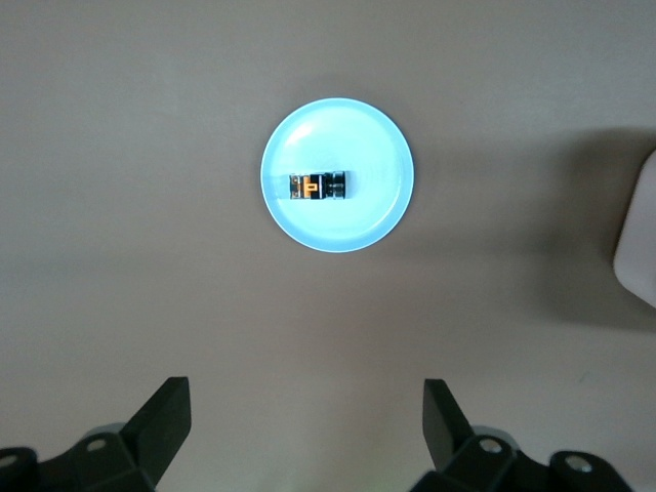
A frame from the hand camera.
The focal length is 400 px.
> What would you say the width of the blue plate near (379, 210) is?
188 mm
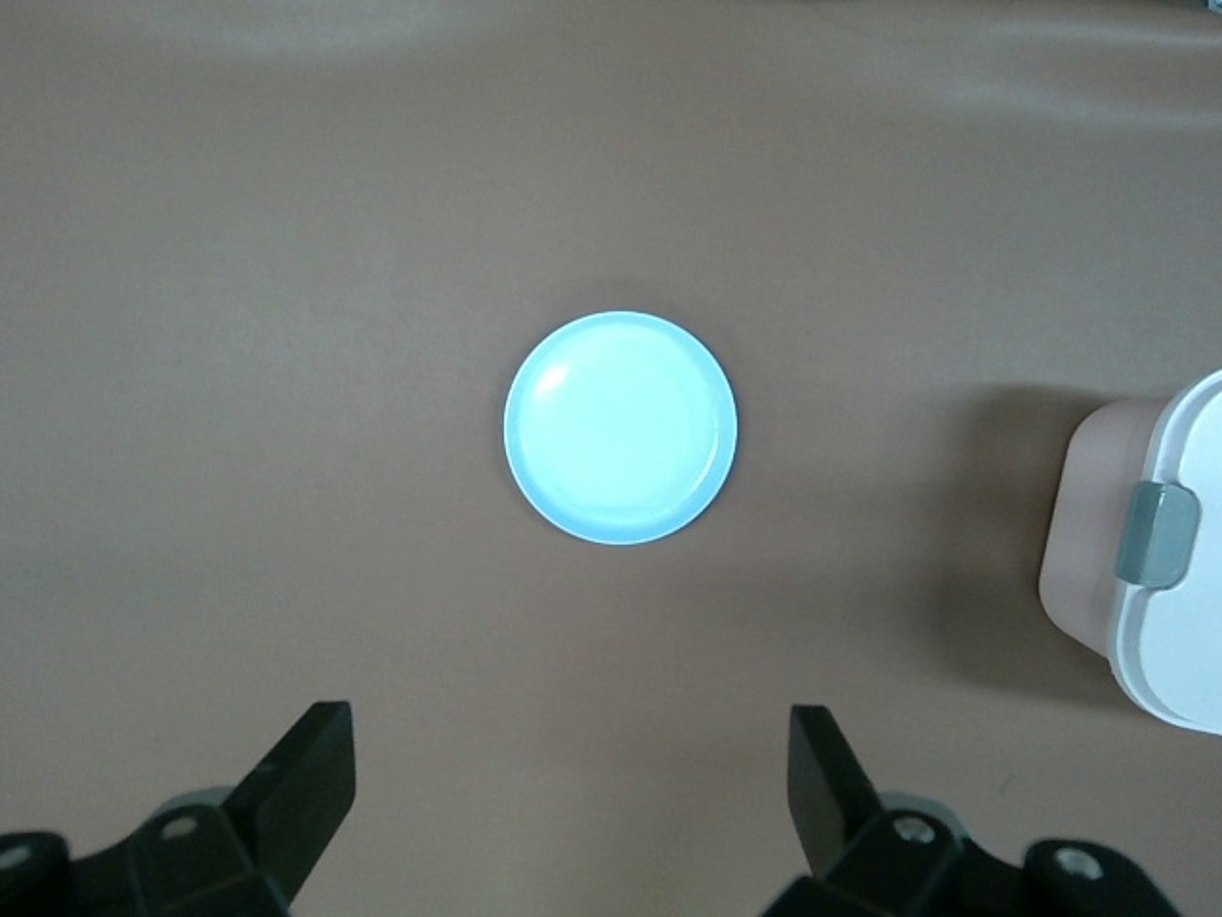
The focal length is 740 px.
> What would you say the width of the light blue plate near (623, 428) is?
187 mm
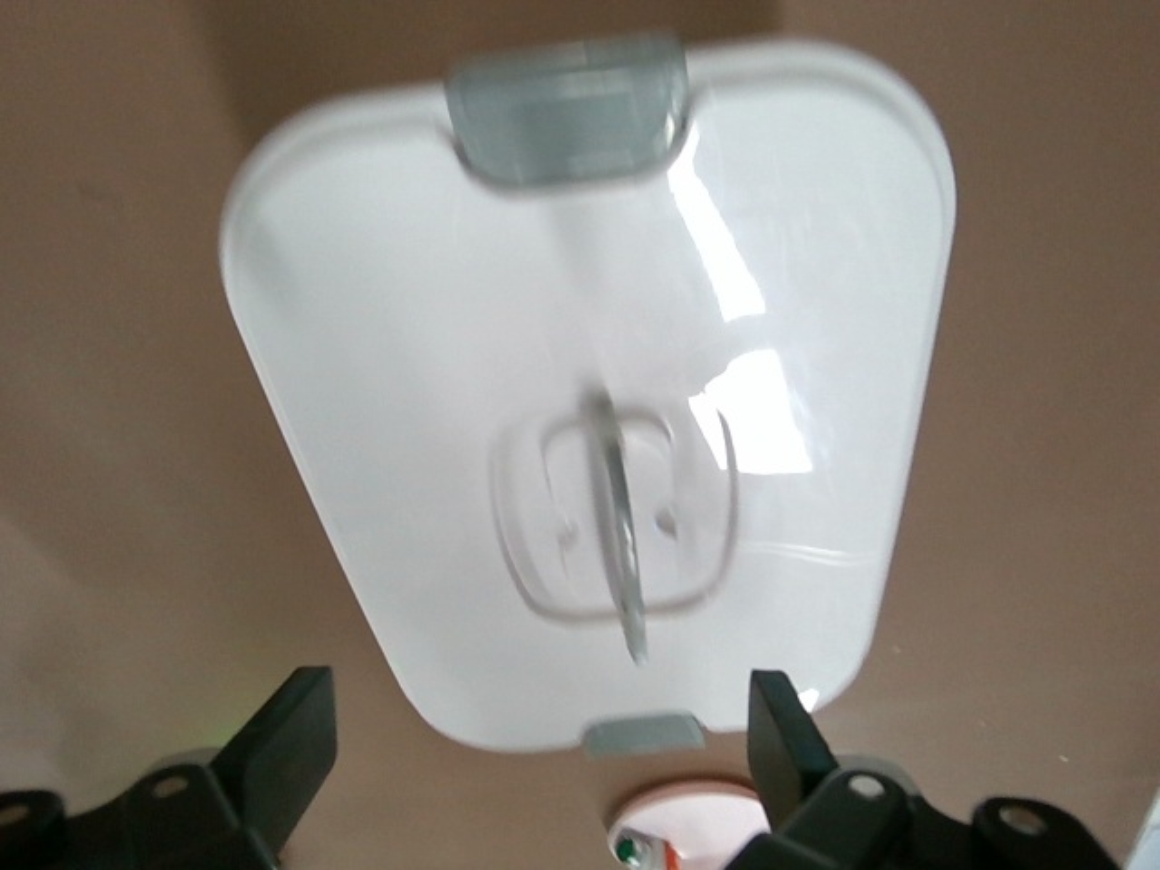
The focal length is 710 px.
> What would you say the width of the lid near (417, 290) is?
236 mm
